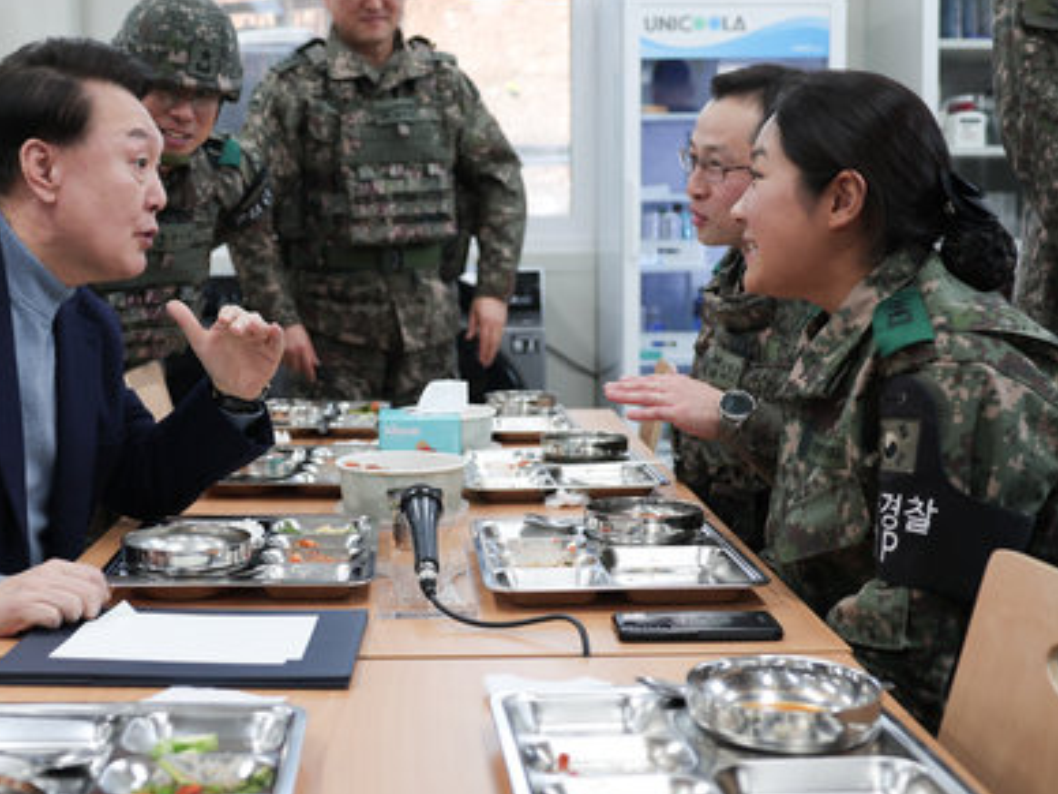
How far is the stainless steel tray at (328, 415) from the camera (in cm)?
233.2
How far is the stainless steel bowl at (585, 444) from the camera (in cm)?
197.9
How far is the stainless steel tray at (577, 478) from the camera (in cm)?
181.2
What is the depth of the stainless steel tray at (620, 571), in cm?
131.4
